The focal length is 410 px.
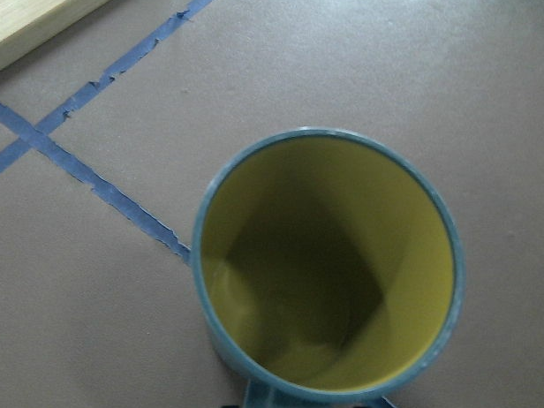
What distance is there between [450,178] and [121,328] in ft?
0.68

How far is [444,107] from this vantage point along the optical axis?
0.924 feet

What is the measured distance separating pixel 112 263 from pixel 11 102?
0.379ft

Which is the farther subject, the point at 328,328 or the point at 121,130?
the point at 121,130

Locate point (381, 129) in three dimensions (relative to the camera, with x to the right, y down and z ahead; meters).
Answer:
(0.070, -0.048, 0.265)

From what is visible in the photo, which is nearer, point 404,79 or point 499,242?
point 499,242

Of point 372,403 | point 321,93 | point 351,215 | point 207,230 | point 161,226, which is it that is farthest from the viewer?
point 321,93

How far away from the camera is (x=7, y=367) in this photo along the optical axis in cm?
17.8

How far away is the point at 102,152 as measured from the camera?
0.748 ft

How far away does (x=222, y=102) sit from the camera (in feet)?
0.84

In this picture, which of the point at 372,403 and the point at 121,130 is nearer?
the point at 372,403

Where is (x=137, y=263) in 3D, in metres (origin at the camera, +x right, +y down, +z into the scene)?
(-0.068, 0.030, 0.206)

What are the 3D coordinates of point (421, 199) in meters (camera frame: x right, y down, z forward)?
(0.051, -0.002, 0.139)

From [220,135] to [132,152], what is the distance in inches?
2.02

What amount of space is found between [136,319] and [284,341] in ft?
0.23

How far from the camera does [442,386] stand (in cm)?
20.3

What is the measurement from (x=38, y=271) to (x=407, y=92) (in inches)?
9.75

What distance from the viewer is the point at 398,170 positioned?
0.462 ft

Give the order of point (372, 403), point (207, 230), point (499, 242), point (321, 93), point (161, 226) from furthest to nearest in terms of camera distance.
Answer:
point (321, 93) > point (499, 242) > point (161, 226) > point (372, 403) > point (207, 230)

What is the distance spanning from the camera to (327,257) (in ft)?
0.68

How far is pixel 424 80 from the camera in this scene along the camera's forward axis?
0.29 meters

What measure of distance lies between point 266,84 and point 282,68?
18 mm

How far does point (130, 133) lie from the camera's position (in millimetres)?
236
